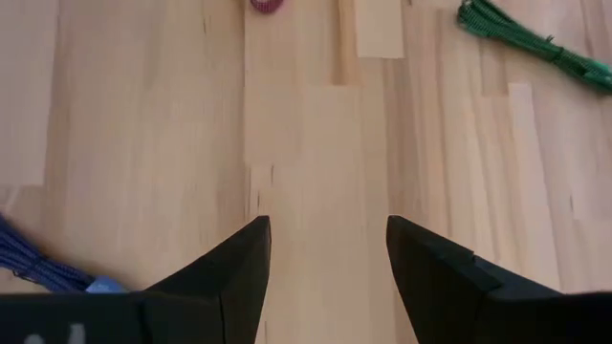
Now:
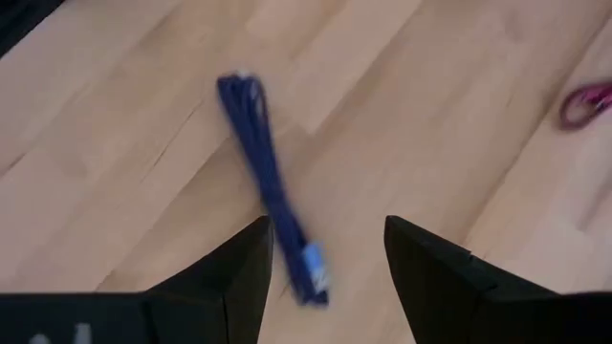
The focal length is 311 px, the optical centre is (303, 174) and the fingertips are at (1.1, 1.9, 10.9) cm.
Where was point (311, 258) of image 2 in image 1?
[98, 291]
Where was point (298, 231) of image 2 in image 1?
[78, 275]
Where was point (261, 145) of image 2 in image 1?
out of view
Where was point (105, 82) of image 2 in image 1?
out of view
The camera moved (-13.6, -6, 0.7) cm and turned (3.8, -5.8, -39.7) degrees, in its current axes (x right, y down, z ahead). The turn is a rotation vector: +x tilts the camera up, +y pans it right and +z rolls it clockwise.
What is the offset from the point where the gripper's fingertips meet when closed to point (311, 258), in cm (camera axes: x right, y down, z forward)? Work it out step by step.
Same point in image 1: (98, 291)
Lens distortion: small
Corrected for the turn = (98, 291) rotated by (-3.8, 5.8, 39.7) degrees = (105, 164)
Shift in x = 105 - 311 = -206 px
Pixels from centre = 105 - 303 = -198 px
Depth = (focal length · move right - pixels from centre · move ahead) / shift = (311 · (-13.6) - (-198) · 0.7) / (-206) = (-4229.6 - (-138.6)) / (-206) = -4091 / (-206) = 19.9 cm
Right of the camera = (x - centre x) · depth / focal length = (311 - 303) · 19.9 / 311 = 0.5 cm
Down from the camera = (y - centre y) · depth / focal length = (258 - 174) · 19.9 / 311 = 5.4 cm
Offset = (right, down, depth) - fingertips = (0.5, 5.4, 19.9) - (1.1, 1.9, 10.9) = (-0.6, 3.5, 9.0) cm
Is that point where the fingertips would close? no
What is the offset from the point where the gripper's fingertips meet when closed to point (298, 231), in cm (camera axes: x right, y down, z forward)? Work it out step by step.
Same point in image 1: (78, 275)
Lens distortion: small
Corrected for the turn = (78, 275) rotated by (-3.8, 5.8, 39.7) degrees = (102, 141)
Shift in x = 102 - 298 = -196 px
Pixels from centre = 102 - 303 = -201 px
Depth = (focal length · move right - pixels from centre · move ahead) / shift = (311 · (-13.6) - (-201) · 0.7) / (-196) = (-4229.6 - (-140.7)) / (-196) = -4088.9 / (-196) = 20.9 cm
Right of the camera = (x - centre x) · depth / focal length = (298 - 303) · 20.9 / 311 = -0.3 cm
Down from the camera = (y - centre y) · depth / focal length = (231 - 174) · 20.9 / 311 = 3.8 cm
Offset = (right, down, depth) - fingertips = (-0.3, 3.8, 20.9) - (1.1, 1.9, 10.9) = (-1.4, 1.9, 10.0) cm
Is that point where the fingertips would close? no
